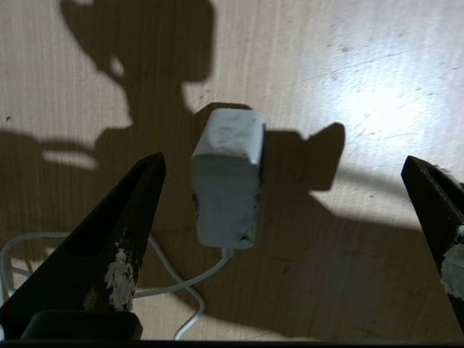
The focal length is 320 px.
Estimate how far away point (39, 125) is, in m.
0.20
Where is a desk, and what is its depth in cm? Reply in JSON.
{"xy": [431, 72], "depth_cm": 17.4}
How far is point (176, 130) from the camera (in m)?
0.19
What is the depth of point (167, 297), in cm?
23.2
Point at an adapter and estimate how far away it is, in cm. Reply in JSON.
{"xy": [228, 179], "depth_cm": 13.5}
